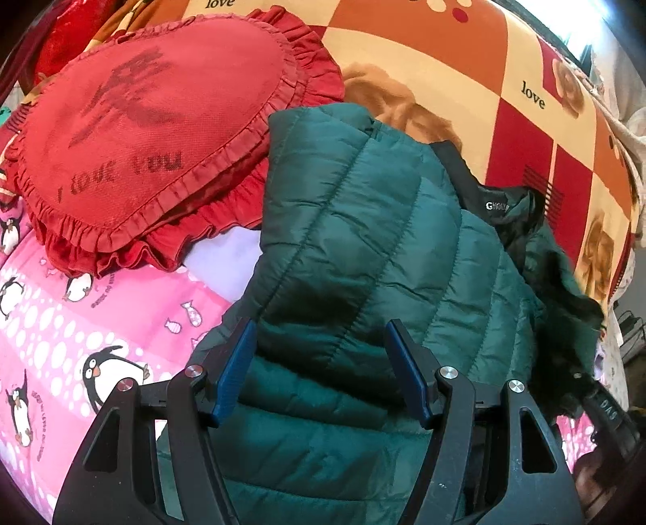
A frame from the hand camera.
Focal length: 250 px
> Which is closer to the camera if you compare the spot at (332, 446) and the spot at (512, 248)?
Of the spot at (512, 248) and the spot at (332, 446), the one nearer the lens is the spot at (332, 446).
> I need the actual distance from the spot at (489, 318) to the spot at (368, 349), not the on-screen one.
Taking depth into account, the spot at (489, 318) and the spot at (368, 349) are 9.5 centimetres apart.
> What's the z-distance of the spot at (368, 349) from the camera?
The camera is separated from the spot at (368, 349) by 13.5 centimetres.
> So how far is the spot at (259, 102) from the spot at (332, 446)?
Going straight from the spot at (259, 102) to the spot at (332, 446) covers 28.2 centimetres.
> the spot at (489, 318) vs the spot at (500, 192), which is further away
Seen from the camera, of the spot at (489, 318) and the spot at (500, 192) the further one is the spot at (500, 192).
